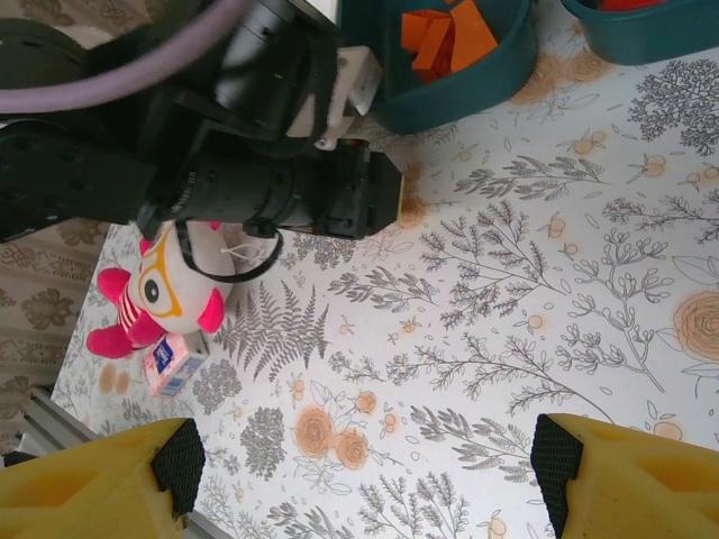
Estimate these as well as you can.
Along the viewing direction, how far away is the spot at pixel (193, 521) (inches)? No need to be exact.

17 in

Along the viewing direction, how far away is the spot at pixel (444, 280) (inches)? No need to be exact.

13 in

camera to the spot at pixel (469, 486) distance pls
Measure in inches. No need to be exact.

11 in

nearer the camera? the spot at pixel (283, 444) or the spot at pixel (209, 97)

the spot at pixel (209, 97)

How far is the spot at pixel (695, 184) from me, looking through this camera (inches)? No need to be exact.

10 in

